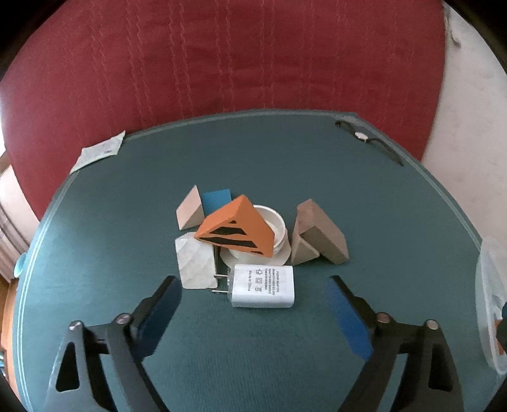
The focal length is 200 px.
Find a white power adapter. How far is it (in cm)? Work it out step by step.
Pixel: (252, 285)
Edge pixels: (227, 285), (294, 287)
Span in pixels = √((294 - 227)² + (287 - 285)²) = 67 px
Actual span ≈ 4.6 cm
Distance = focal length × actual span / span in pixels = 200 × 4.6 / 67 = 13.7 cm
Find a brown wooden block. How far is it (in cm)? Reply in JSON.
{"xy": [317, 229], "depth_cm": 12.8}
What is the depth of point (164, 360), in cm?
10.6
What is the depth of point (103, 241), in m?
0.17
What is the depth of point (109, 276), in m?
0.15
